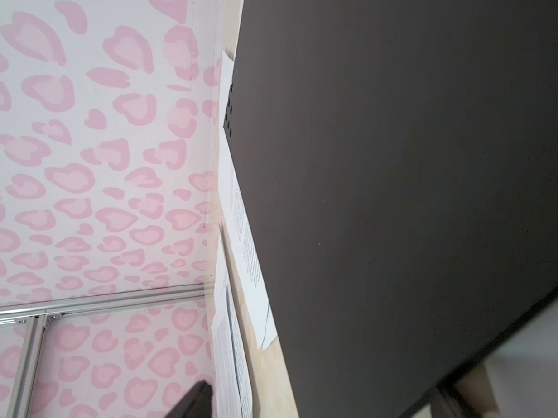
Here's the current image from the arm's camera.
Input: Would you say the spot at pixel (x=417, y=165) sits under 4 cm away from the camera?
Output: nope
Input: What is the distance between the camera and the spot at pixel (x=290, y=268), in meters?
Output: 0.173 m
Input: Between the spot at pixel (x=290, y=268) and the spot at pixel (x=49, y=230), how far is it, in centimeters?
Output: 70.0 cm
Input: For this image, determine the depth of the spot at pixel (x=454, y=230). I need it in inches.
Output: 3.0 in
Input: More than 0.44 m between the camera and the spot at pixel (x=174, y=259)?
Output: yep
